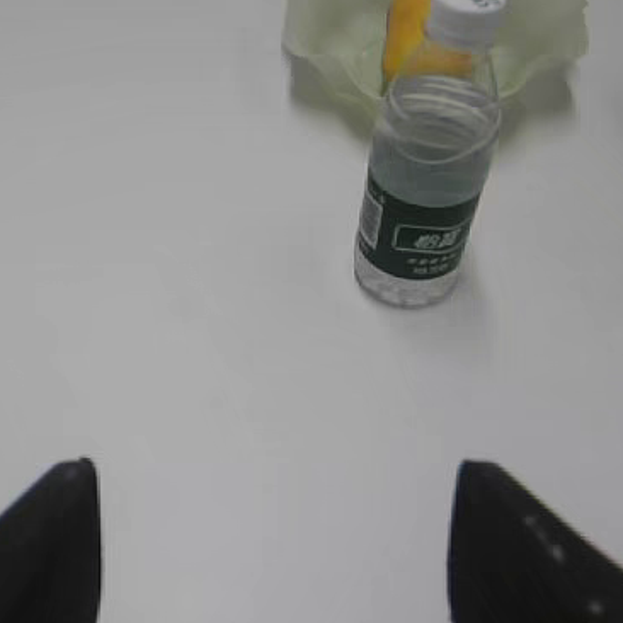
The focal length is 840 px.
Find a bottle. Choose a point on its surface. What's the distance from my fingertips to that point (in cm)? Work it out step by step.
Where the fingertips would meet: pixel (273, 543), depth ≈ 12.0 cm
Bottle: pixel (436, 126), depth ≈ 37.1 cm
Ahead = object depth − fingertip depth = 37.1 − 12.0 = 25.1 cm
Right of the fingertips ≈ 7.8 cm
Down from the fingertips ≈ -11.0 cm
Total distance = √(ahead² + right² + down²) = √(25.1² + 7.8² + (-11.0)²) = 28.5 cm
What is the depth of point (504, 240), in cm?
49.1
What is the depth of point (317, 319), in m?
0.448
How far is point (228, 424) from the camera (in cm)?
40.2
